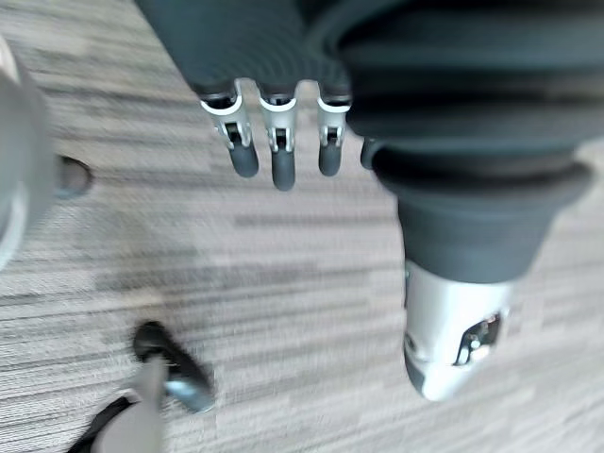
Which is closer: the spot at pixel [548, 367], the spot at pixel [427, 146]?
spot at pixel [427, 146]
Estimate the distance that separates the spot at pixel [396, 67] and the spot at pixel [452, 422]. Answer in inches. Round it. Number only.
43
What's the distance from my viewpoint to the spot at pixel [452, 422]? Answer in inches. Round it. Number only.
34
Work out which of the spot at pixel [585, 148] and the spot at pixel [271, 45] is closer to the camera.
spot at pixel [271, 45]
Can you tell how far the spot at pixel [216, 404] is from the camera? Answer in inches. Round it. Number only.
24
